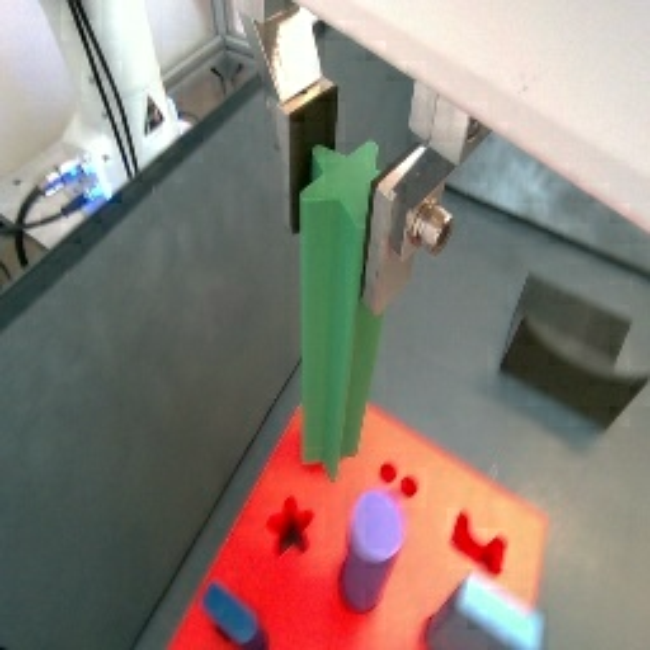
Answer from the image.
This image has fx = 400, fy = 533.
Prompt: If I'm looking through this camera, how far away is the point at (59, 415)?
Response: 31.3 cm

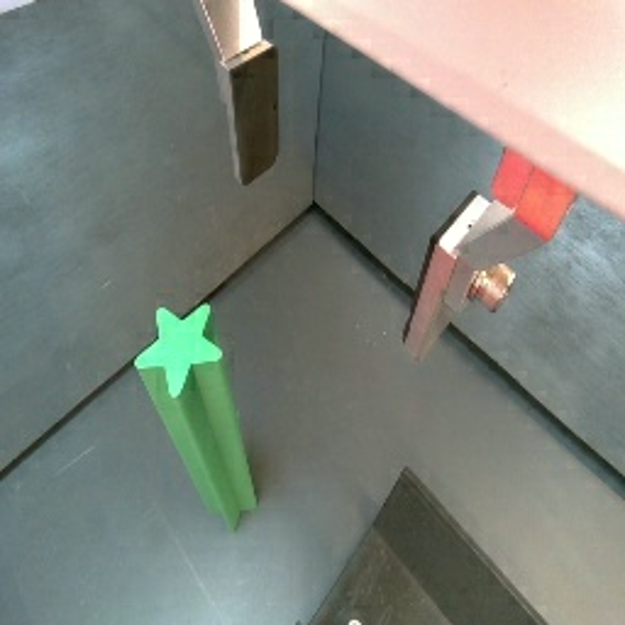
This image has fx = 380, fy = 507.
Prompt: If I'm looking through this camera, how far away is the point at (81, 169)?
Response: 29.7 cm

